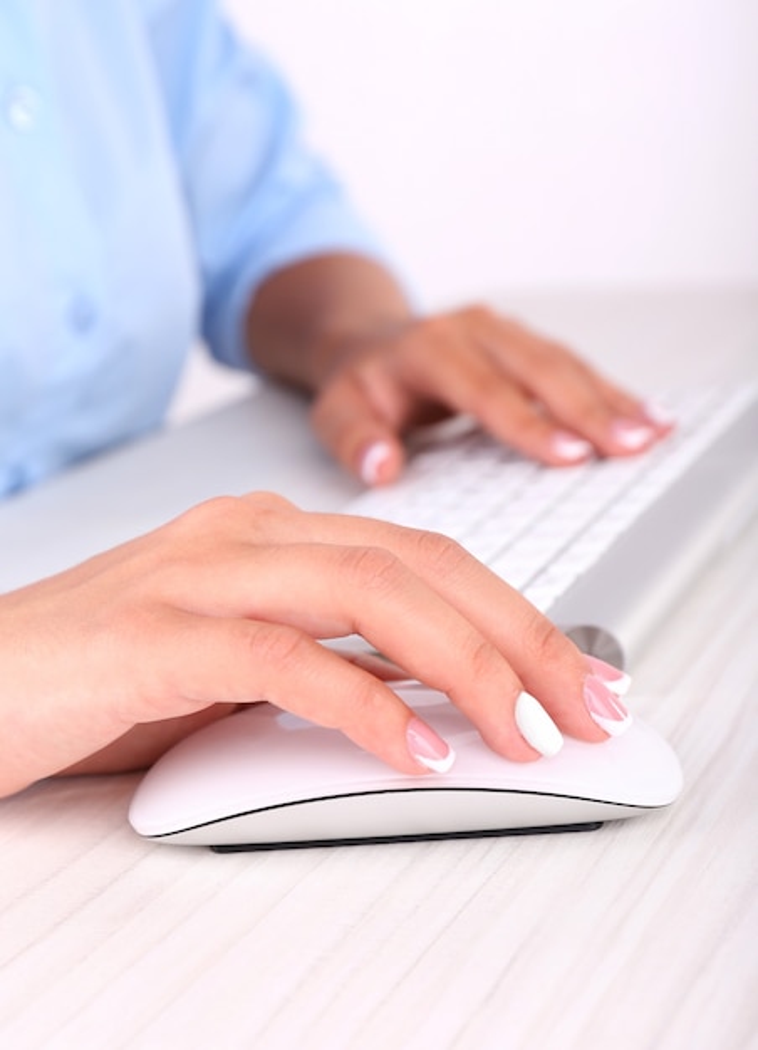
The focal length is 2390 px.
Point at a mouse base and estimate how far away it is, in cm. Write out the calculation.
Position in the image: (415, 837)
Opposite edges: (210, 847), (599, 827)
Size in the image = √((599 − 210)² + (847 − 827)²) = 390 px
Real size ≈ 8.0 cm
Depth = focal length × real size ÷ size in the image = 2390 × 8.0 ÷ 390 = 49.0 cm
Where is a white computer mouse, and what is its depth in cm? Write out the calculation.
Position in the image: (371, 795)
Opposite edges: (134, 795), (678, 780)
Size in the image = √((678 − 134)² + (795 − 780)²) = 544 px
Real size ≈ 11.0 cm
Depth = focal length × real size ÷ size in the image = 2390 × 11.0 ÷ 544 = 48.3 cm
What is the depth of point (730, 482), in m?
0.665
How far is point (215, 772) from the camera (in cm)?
49.2
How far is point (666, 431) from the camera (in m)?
0.696
